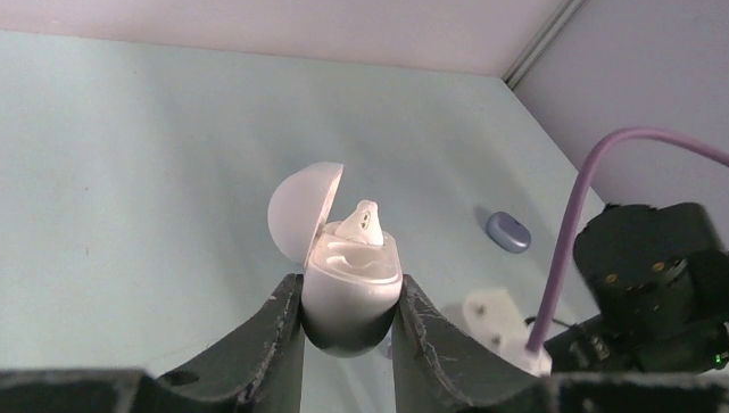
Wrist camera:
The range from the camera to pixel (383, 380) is 44.7 centimeters.
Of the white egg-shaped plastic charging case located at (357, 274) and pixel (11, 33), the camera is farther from pixel (11, 33).
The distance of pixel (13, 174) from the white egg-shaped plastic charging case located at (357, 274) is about 42.8 centimeters.
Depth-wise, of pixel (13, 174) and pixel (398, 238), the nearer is pixel (13, 174).
